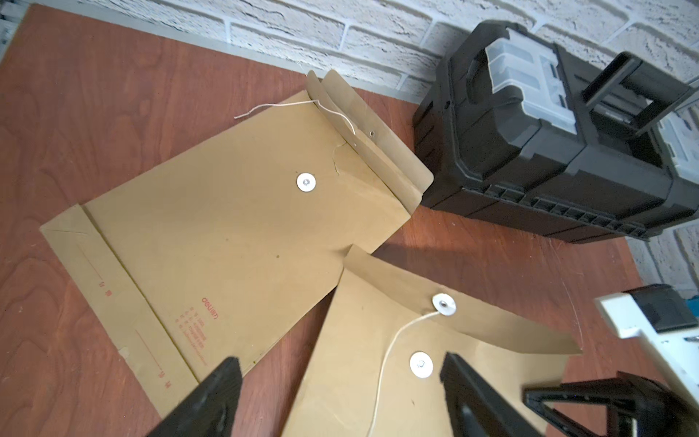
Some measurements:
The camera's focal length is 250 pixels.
If this photo were cut into a left photo and a right photo, which one, left or right, would the black toolbox at (542, 146) mostly be missing from? Answer in JSON.
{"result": "left"}

If I nudge the white round disc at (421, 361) horizontally to increase its separation from the gripper, does it move right or left? Answer in JSON.
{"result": "right"}

